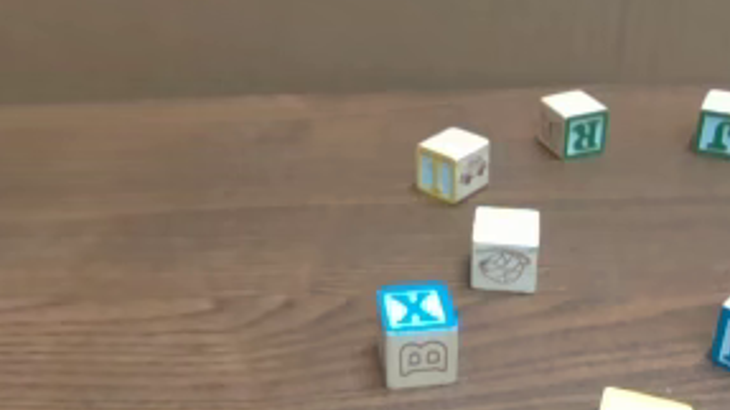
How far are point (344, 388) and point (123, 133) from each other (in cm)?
30.3

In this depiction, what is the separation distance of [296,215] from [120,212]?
0.104 meters

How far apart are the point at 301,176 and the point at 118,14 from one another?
0.213 m

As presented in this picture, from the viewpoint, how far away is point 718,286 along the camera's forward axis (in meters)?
0.400

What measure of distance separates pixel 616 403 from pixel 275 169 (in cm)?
27.9

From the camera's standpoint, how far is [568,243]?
0.435 metres

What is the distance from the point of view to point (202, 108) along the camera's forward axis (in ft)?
1.982

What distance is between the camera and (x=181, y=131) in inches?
22.45

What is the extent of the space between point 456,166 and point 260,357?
0.529 feet

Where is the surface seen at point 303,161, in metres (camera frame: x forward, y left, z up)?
(0.525, 0.039, 0.028)

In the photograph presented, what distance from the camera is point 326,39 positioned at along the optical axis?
1.990 feet

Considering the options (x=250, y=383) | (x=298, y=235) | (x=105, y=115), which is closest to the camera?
(x=250, y=383)

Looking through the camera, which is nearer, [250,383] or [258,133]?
[250,383]

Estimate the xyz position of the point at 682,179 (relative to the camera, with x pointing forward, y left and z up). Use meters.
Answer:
(0.489, -0.182, 0.015)

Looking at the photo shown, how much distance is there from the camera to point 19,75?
2.078 feet

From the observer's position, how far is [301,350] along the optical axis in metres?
0.369

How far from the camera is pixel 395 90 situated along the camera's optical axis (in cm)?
62.2

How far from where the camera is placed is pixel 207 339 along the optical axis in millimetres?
375

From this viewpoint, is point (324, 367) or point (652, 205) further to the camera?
point (652, 205)

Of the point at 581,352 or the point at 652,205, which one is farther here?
the point at 652,205

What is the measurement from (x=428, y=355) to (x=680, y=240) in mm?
171

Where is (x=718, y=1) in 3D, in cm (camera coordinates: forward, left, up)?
(58.2, -24.2, 14.0)

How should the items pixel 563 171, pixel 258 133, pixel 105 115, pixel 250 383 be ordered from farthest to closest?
pixel 105 115 > pixel 258 133 > pixel 563 171 > pixel 250 383
